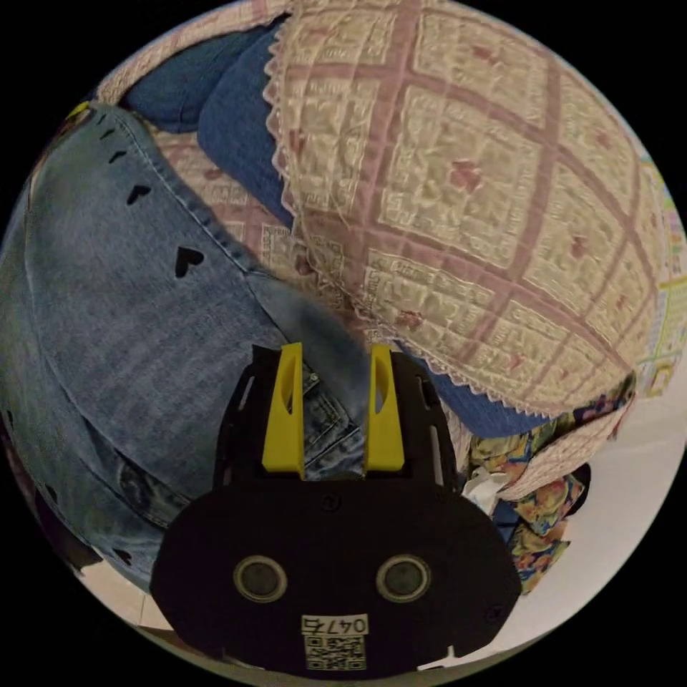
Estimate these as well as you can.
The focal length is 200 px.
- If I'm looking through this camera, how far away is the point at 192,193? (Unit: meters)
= 0.252
